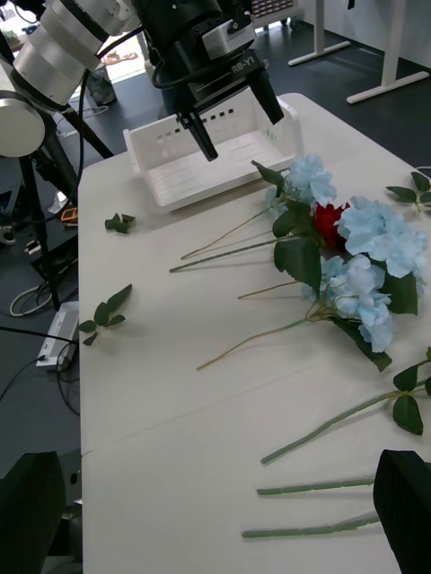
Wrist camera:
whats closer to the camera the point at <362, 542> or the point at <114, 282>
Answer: the point at <362, 542>
